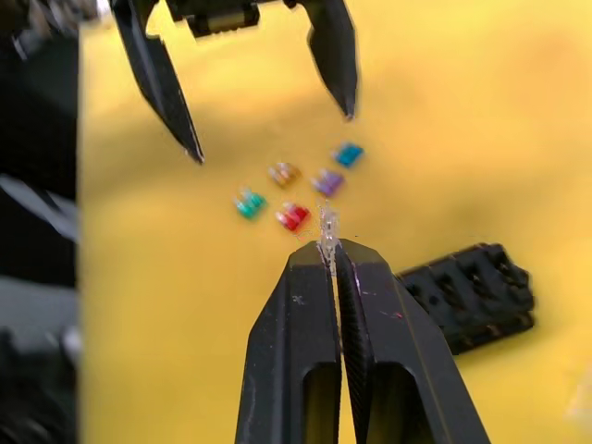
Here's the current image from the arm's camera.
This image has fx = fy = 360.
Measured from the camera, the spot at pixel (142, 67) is 6 inches away.
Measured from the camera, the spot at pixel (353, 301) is 3 inches away.
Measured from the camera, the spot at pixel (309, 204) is 10 inches away.
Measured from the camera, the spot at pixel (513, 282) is 7 inches away.
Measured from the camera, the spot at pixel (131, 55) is 6 inches away.
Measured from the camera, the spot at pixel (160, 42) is 6 inches away.
